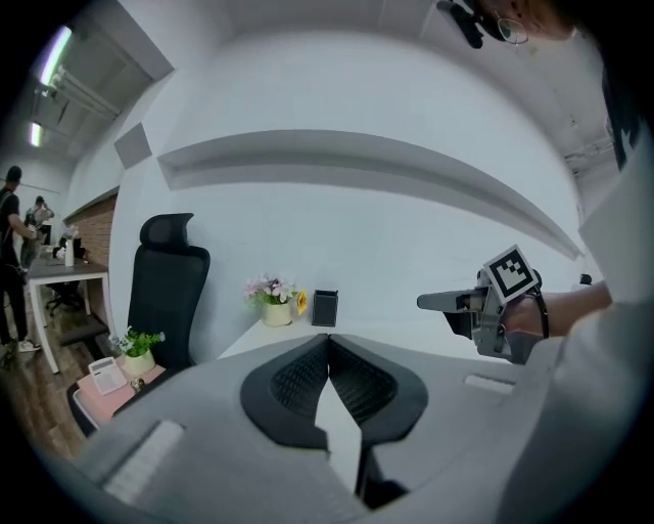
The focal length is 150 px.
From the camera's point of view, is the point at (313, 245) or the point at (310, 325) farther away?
the point at (313, 245)
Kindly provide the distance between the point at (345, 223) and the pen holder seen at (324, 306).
about 34.7cm
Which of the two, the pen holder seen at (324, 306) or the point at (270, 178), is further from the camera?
the point at (270, 178)
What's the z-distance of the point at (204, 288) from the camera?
about 64.7cm
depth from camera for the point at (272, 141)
about 53.8cm
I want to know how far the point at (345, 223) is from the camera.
about 63.7cm
